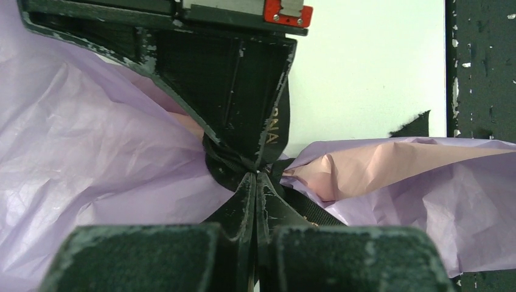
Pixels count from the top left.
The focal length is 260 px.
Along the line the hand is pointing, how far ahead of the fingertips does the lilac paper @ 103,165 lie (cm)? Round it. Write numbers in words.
three centimetres
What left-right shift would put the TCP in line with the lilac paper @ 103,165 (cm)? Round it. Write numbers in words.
left twelve centimetres
